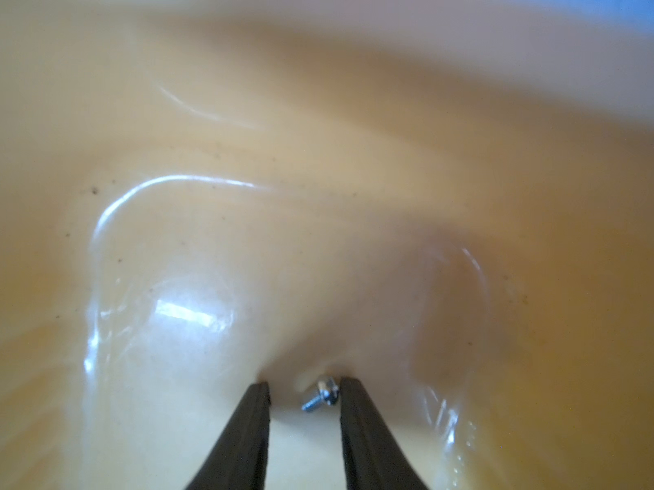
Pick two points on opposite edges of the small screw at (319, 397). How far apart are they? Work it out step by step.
Real size: about 1.6 cm
Edge pixels: (305, 411), (335, 382)
Apparent size = sqrt((335 - 305)^2 + (411 - 382)^2) = 42 px
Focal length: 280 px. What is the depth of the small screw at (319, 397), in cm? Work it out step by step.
Depth = focal length * real size / apparent size = 280 * 1.6 / 42 = 10.7 cm
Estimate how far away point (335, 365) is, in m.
0.099
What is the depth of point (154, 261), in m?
0.093
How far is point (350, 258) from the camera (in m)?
0.092
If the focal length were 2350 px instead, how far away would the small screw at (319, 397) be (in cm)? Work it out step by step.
Depth = focal length * real size / apparent size = 2350 * 1.6 / 42 = 89.5 cm
